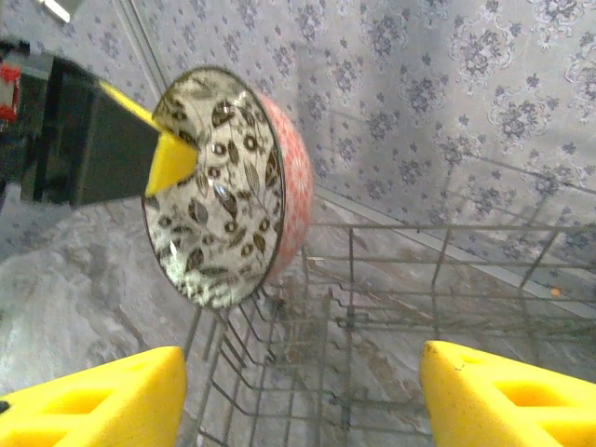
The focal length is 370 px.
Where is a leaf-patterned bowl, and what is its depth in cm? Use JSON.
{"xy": [226, 228], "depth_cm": 22.2}
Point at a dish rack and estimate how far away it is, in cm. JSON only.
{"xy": [311, 363], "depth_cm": 48.3}
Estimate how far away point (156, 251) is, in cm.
21.0
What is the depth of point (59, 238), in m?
0.697
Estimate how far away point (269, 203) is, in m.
0.213
